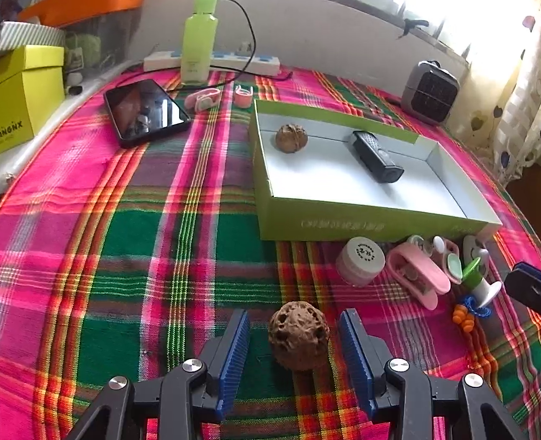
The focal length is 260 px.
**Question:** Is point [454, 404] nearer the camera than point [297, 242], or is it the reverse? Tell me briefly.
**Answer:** Point [454, 404].

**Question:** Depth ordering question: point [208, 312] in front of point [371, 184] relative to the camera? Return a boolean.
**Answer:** True

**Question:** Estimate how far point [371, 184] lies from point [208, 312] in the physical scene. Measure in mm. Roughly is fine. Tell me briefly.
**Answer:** It's about 181 millimetres.

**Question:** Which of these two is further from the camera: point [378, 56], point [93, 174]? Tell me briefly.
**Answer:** That's point [378, 56].

